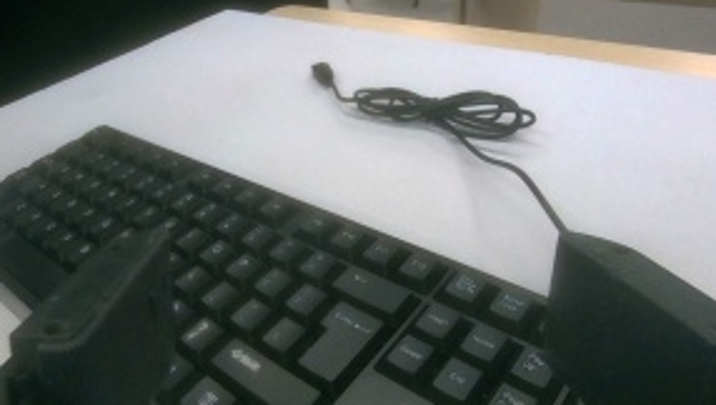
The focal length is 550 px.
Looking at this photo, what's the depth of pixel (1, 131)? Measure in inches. 17.3 inches
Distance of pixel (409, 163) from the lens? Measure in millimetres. 344 millimetres
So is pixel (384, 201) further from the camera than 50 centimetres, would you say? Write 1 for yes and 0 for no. 0
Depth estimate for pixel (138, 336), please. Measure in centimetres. 7.9 centimetres
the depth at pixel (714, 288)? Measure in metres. 0.239 metres
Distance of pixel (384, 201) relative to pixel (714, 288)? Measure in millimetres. 158 millimetres
